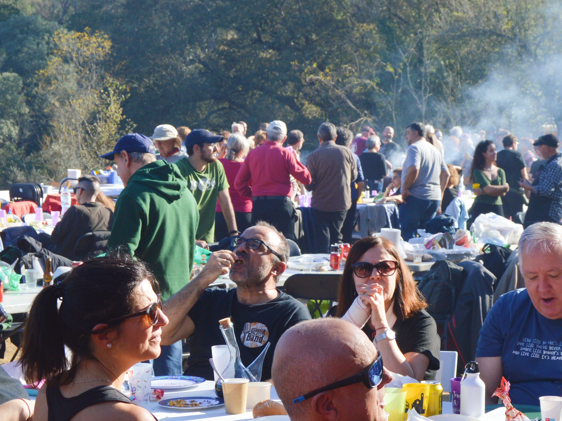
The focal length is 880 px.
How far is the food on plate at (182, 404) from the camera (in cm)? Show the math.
Edges: (160, 404), (210, 403)
True size ≈ 18.7 cm
Apparent size = √((210 - 160)² + (404 - 403)²) = 50 px
Distance from the camera = focal length × true size / apparent size = 880 × 18.7 / 50 = 329.1 cm
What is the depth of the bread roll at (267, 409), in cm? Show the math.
Edges: (252, 410), (285, 407)
True size ≈ 11.5 cm
Apparent size = √((285 - 252)² + (410 - 407)²) = 33 px
Distance from the camera = focal length × true size / apparent size = 880 × 11.5 / 33 = 306.7 cm
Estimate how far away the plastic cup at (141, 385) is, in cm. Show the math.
Edges: (142, 362), (141, 404)
True size ≈ 15.9 cm
Apparent size = √((142 - 141)² + (404 - 362)²) = 42 px
Distance from the camera = focal length × true size / apparent size = 880 × 15.9 / 42 = 333.1 cm
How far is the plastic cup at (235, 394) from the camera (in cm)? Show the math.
Edges: (234, 377), (234, 414)
True size ≈ 13.3 cm
Apparent size = 414 - 377 = 37 px
Distance from the camera = focal length × true size / apparent size = 880 × 13.3 / 37 = 316.3 cm
